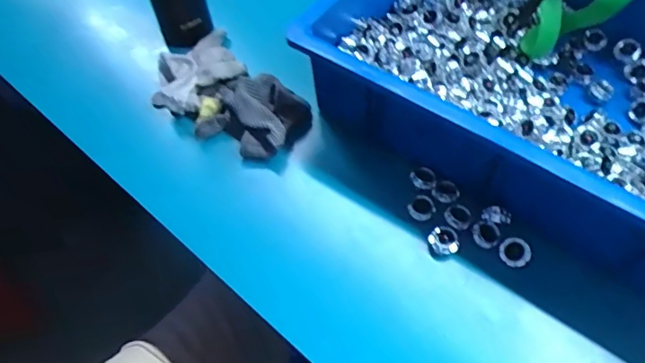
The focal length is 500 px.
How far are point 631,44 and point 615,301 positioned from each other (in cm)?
29.3

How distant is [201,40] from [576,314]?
48.2cm

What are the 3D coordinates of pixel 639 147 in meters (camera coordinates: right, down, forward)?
(0.308, -0.033, 0.490)

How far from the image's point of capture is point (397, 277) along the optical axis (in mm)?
464

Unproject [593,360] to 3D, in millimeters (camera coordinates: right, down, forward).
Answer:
(224, 148, 417)

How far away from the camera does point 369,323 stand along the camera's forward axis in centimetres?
45.6

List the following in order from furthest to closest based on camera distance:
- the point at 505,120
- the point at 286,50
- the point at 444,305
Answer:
1. the point at 286,50
2. the point at 505,120
3. the point at 444,305

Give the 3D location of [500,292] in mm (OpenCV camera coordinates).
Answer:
(158, 98, 447)

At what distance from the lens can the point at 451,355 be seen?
0.42 metres

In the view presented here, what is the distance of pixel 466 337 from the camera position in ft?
1.41

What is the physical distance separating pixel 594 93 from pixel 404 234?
0.27 metres

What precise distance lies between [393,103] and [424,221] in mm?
116

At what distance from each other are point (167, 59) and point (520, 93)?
0.39 m

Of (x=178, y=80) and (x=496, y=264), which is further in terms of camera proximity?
(x=178, y=80)

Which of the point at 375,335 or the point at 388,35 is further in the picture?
the point at 388,35

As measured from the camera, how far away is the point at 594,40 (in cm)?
58.0

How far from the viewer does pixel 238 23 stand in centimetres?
84.6

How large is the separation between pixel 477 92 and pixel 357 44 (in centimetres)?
13.3

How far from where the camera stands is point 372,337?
1.472ft

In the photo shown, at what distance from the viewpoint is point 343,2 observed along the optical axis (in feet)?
1.63

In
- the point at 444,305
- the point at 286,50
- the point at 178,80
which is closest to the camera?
the point at 444,305

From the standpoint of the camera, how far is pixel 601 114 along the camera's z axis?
1.678 ft
